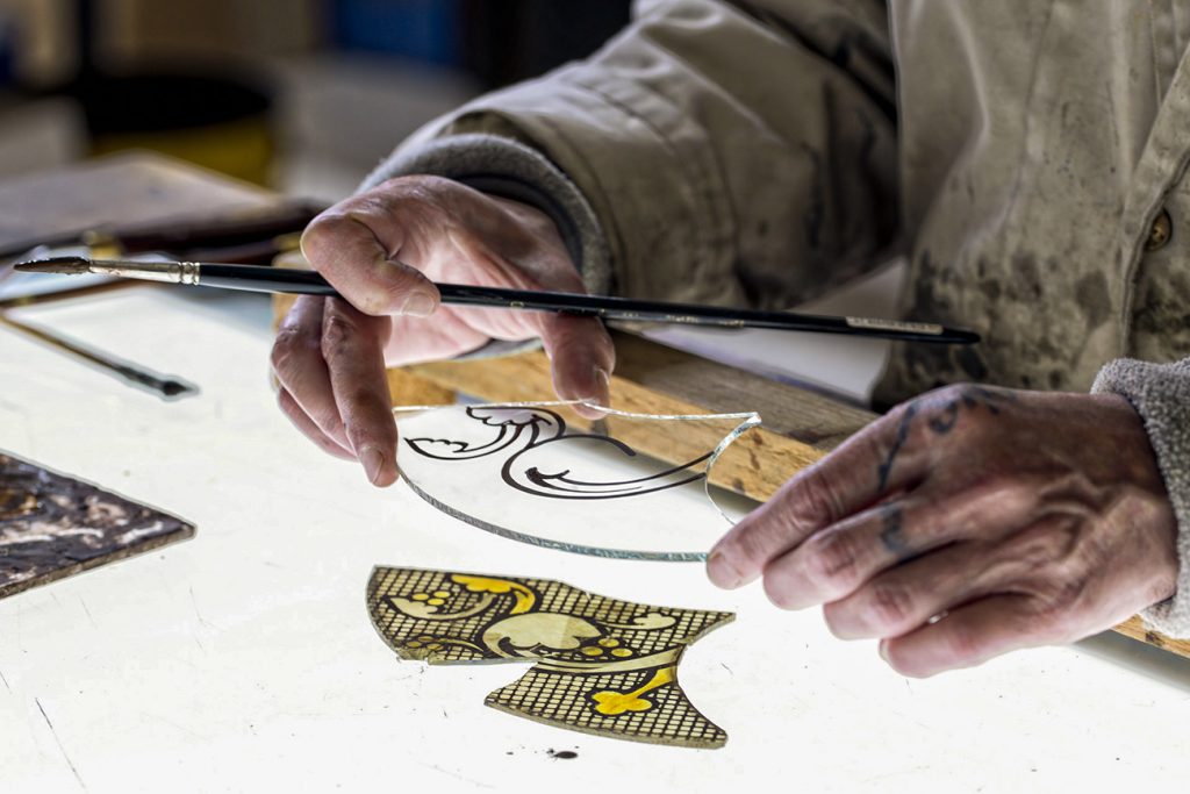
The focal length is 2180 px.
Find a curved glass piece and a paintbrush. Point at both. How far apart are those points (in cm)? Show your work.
Curved glass piece: at (573, 474), depth ~ 66.0 cm
Paintbrush: at (502, 299), depth ~ 67.2 cm
Difference in the image plane ~ 5.8 cm
Depth difference = 67.2 - 66.0 = 1.2 cm
Total distance = sqrt(difference in the image plane**2 + depth difference**2) = sqrt(5.8**2 + 1.2**2) = 5.9 cm
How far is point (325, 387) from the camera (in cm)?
68.4
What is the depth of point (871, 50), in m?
0.847
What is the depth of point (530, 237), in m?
0.736
